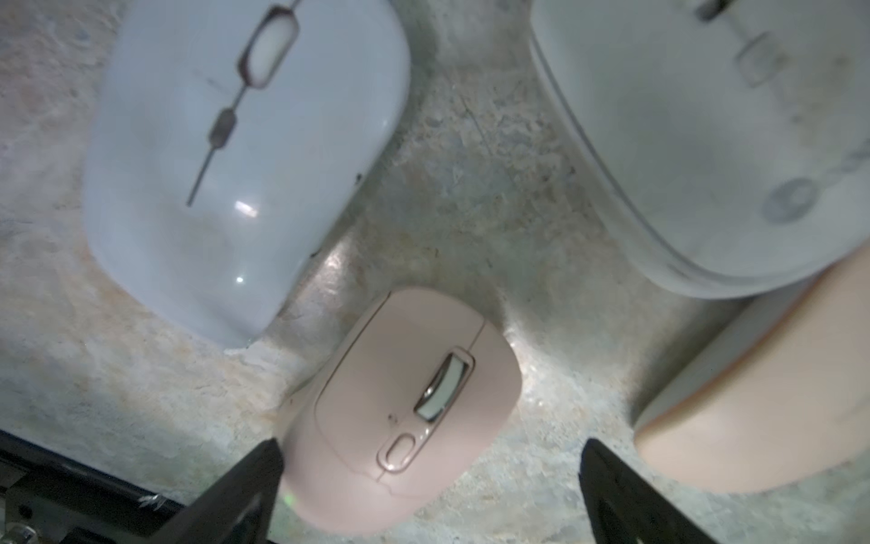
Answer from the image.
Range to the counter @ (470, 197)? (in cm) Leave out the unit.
9.5
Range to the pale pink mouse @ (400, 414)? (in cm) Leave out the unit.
8.9
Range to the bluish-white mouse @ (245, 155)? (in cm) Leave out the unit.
6.8
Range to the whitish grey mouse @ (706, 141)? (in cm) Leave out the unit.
6.2
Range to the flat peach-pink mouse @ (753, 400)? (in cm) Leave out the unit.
9.4
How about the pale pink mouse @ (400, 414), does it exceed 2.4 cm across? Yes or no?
Yes.
